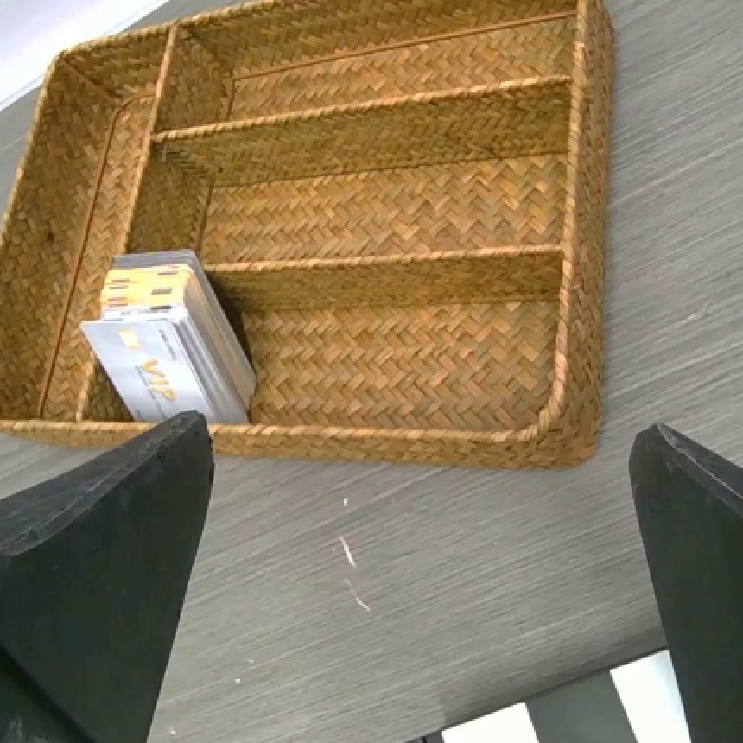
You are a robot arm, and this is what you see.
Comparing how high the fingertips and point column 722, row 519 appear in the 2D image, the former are higher.
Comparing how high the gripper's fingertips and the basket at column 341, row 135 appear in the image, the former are lower.
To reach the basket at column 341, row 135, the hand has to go left.
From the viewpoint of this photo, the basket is 40.5 centimeters away.
